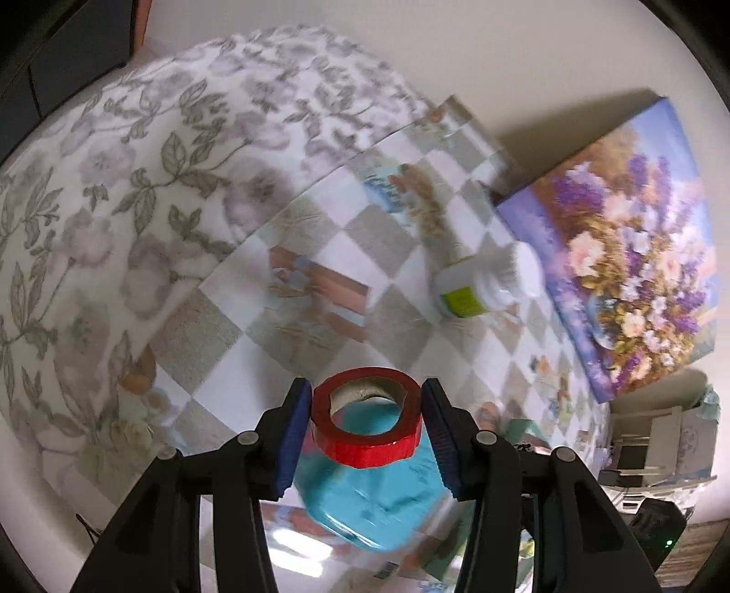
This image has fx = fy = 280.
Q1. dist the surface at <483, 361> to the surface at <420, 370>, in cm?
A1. 9.7 cm

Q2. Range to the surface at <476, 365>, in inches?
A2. 11.7 in

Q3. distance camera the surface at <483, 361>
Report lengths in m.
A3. 0.304 m

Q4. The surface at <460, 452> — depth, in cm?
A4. 7.0 cm

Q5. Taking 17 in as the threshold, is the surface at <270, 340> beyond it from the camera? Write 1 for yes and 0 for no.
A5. 0

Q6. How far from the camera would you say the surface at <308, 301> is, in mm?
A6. 219 mm

